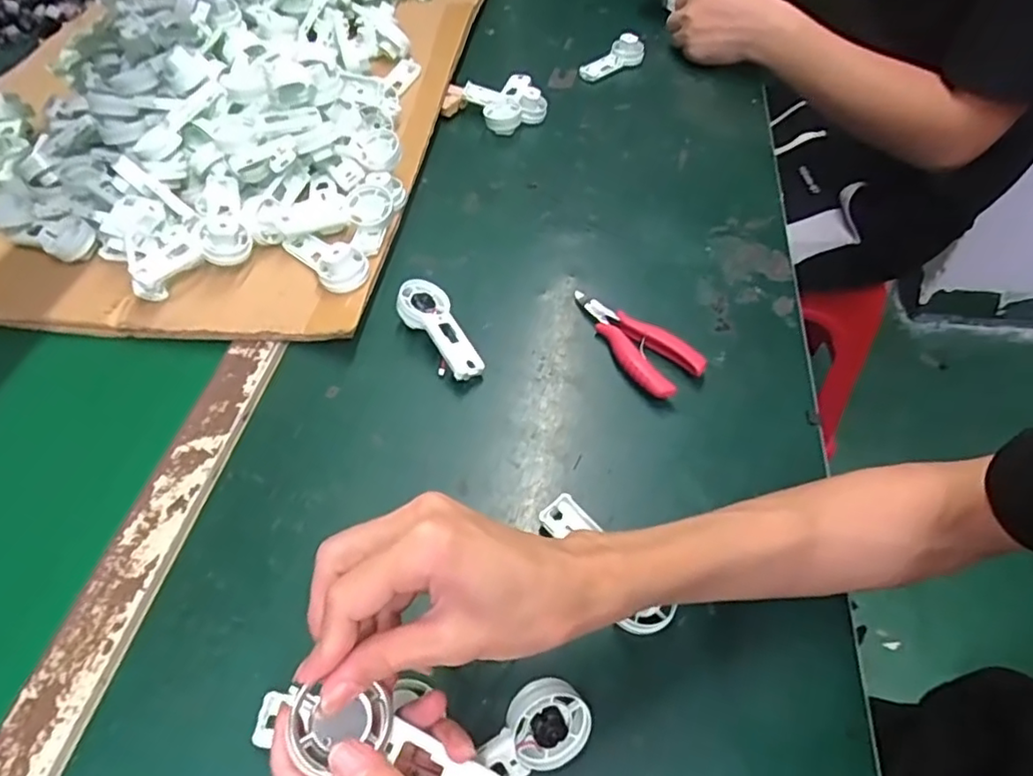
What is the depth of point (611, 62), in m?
0.766
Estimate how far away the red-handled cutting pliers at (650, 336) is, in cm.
47.9
